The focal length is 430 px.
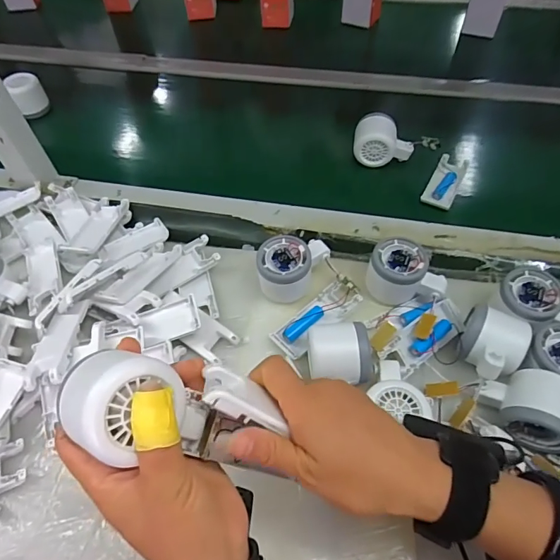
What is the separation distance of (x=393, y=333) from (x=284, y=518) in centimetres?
19.2

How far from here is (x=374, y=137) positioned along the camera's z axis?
1.942 feet

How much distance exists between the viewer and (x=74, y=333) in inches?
16.89

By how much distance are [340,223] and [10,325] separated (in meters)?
0.399

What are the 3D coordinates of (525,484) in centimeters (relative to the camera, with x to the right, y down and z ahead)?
(15.0, 12.5, 26.3)

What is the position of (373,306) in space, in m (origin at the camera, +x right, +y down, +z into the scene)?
(0.101, 0.029, 0.467)

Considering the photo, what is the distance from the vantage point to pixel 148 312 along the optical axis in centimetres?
45.0

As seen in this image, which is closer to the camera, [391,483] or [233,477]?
[391,483]

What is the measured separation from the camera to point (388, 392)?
370 millimetres

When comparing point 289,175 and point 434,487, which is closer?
point 434,487

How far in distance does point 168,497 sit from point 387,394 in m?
0.209

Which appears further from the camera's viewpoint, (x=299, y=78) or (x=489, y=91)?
(x=299, y=78)

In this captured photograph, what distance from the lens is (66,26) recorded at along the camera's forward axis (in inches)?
58.37

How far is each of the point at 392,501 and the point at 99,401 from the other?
172 millimetres

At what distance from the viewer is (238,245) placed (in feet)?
1.797

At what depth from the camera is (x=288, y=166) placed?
138.9cm

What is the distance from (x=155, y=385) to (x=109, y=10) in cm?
100.7

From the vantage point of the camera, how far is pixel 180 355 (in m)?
0.455

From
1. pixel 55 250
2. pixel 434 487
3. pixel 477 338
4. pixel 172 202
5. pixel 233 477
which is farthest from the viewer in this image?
pixel 172 202

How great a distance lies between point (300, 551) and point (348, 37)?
0.915m

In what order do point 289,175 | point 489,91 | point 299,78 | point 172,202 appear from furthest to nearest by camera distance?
1. point 289,175
2. point 299,78
3. point 489,91
4. point 172,202

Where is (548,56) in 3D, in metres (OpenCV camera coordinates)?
(0.538, -0.449, 0.866)

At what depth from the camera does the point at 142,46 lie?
3.296 ft
